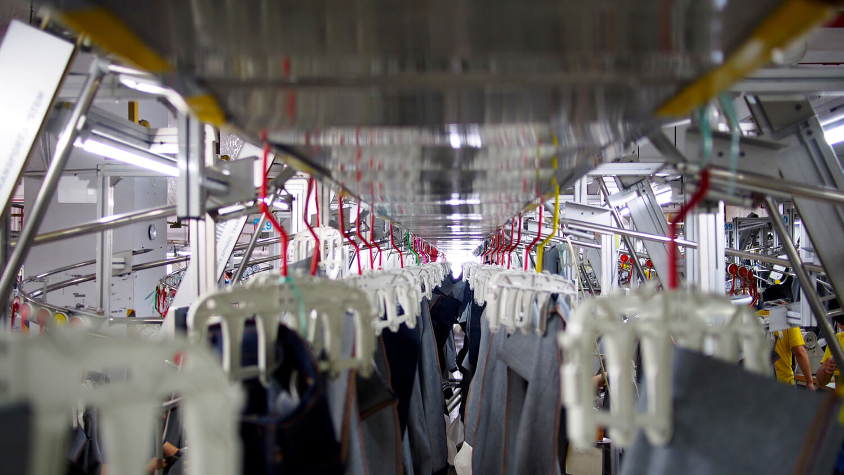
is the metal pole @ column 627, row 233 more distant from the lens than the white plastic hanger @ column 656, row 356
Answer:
yep
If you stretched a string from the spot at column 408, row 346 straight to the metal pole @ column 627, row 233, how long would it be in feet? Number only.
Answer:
3.4
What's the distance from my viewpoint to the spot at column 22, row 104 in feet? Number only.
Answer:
5.0
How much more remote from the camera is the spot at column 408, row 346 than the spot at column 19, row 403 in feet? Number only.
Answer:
4.4
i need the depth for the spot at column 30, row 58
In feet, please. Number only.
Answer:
5.0
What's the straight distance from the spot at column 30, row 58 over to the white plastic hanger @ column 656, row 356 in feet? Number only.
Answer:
5.6
